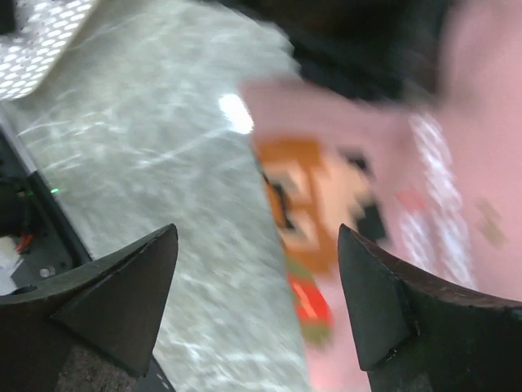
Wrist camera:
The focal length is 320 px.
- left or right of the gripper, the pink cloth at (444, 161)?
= right
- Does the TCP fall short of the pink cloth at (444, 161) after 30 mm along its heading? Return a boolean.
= true
